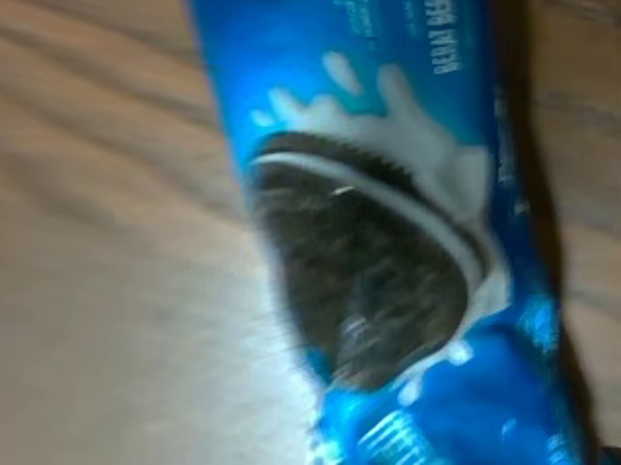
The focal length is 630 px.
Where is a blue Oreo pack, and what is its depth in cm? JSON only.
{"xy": [339, 16], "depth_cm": 9.3}
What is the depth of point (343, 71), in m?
0.096
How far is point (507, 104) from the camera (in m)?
0.117
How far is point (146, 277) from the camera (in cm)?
15.2
